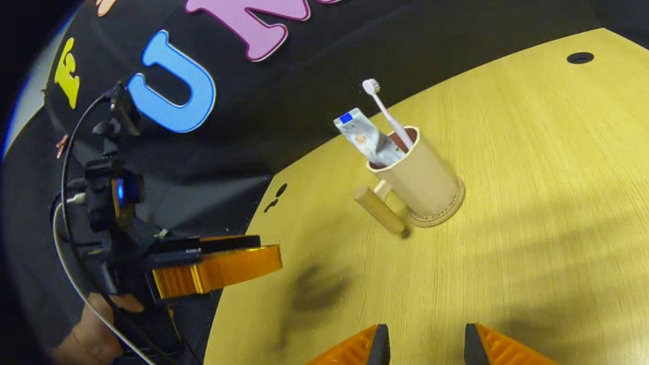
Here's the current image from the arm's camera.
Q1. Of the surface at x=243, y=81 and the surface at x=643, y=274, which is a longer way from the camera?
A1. The surface at x=243, y=81

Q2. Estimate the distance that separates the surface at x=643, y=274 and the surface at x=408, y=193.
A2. 266 millimeters

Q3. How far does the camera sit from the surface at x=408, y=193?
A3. 318 millimeters

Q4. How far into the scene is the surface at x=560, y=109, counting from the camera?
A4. 277 millimeters

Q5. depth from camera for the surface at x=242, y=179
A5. 978 millimeters

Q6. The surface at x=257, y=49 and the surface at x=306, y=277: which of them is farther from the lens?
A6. The surface at x=257, y=49

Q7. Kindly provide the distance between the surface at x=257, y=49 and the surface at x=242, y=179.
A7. 536 millimeters

